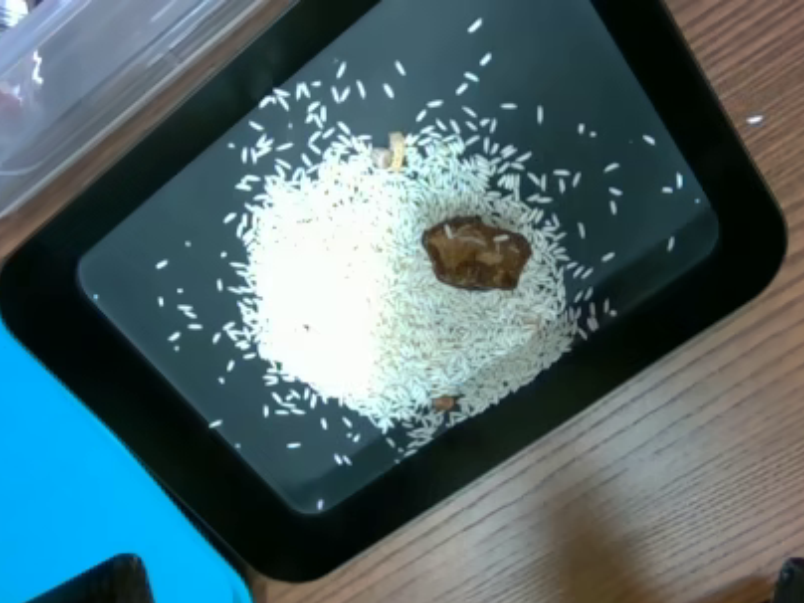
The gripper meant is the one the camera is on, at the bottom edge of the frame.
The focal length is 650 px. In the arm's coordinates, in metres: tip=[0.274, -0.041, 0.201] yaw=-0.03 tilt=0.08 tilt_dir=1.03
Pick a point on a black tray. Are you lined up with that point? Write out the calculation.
Black tray: at (677, 289)
Spot straight below the gripper: (442, 283)
Offset right in the image ≈ 0.106 m
Offset up in the image ≈ -0.007 m
Image right, in the arm's axes = (cos(yaw), sin(yaw)) = (cos(-0.03), sin(-0.03)) = (1.000, -0.030)
Image up, in the arm's axes = (-sin(yaw), cos(yaw)) = (0.030, 1.000)
Move = offset right × image right + offset up × image up = 0.106 × (1.000, -0.030) + (-0.007) × (0.030, 1.000) = (0.106, -0.010) m
New position = tip + move = (0.274, -0.041) + (0.106, -0.010) = (0.380, -0.051) m
Length of the move = √(0.106² + (-0.010)²) = 0.106 m
Lined up (within 0.02 m)? 0.106 ≥ 0.02, so no
